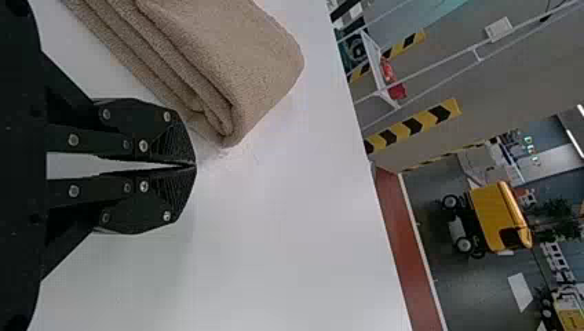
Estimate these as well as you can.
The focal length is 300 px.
Prompt: Need to know if the surface at column 459, row 188 is further from the camera than the surface at column 489, row 31. Reply YES or NO.
Response: YES

Prompt: Distance of the surface at column 473, row 113 from the lens? Measure in metres. Just the number.
Response: 2.01

Prompt: Looking at this photo, what's the depth of the surface at column 437, row 222? Measure in metres. Just the number.
Response: 3.44

Prompt: how far is it the surface at column 459, row 188 to the surface at column 473, row 113
Measure in metres. Just the number.
Response: 3.51

